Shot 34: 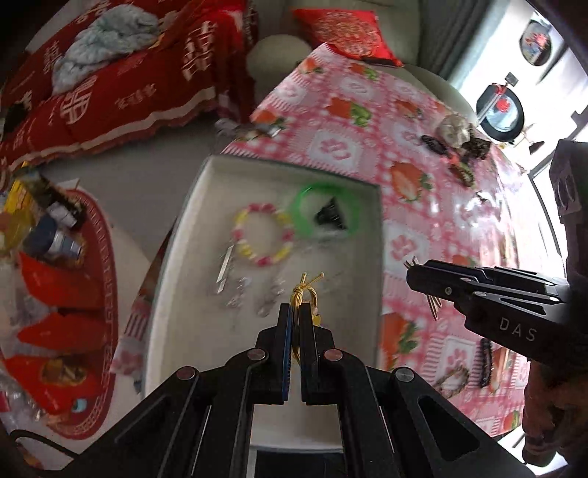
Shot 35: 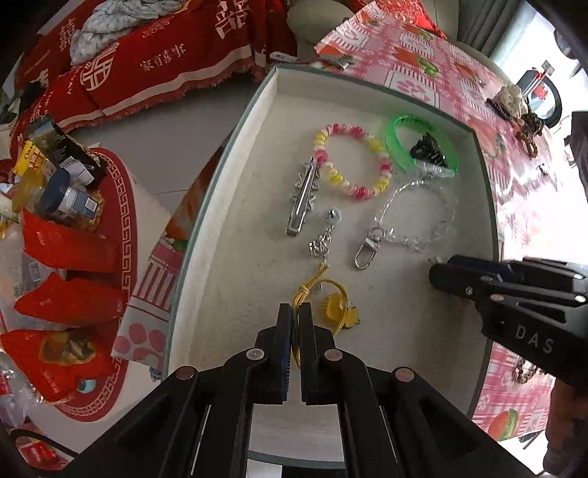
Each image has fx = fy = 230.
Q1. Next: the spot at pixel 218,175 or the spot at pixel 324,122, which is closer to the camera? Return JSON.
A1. {"result": "spot at pixel 218,175"}

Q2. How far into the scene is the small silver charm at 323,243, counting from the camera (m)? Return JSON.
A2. {"result_m": 0.148}

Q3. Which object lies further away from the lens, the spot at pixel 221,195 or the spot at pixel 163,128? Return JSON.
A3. {"result": "spot at pixel 163,128"}

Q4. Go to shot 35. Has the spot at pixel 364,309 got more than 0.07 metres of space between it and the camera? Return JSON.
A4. {"result": true}

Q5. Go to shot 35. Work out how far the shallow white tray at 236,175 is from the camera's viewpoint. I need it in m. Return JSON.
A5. {"result_m": 0.151}

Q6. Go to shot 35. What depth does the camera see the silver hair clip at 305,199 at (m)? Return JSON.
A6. {"result_m": 0.150}

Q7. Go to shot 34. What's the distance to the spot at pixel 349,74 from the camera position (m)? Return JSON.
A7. {"result_m": 0.417}

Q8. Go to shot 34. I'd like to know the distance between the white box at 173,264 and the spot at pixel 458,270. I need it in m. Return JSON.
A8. {"result_m": 0.252}

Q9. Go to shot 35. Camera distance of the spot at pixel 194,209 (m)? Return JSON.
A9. {"result_m": 0.141}

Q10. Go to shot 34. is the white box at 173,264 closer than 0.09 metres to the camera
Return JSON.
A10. {"result": false}

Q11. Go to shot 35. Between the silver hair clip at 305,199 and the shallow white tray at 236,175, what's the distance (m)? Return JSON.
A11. {"result_m": 0.052}

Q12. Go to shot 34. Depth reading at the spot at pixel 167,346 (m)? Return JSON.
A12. {"result_m": 0.189}

